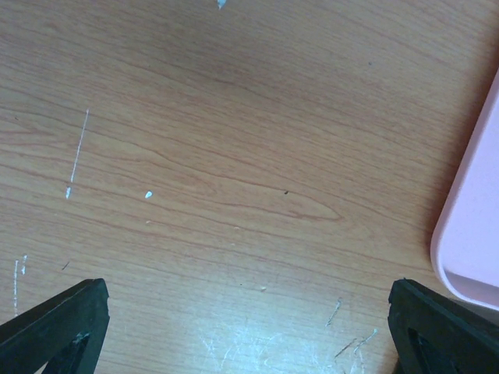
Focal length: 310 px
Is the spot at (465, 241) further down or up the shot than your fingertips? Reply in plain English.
The spot at (465, 241) is further up in the shot.
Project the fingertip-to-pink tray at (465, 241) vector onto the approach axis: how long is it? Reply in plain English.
It's 8.5 centimeters.
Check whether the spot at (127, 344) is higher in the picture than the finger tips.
No.
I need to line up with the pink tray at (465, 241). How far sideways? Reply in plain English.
13.4 centimeters right.
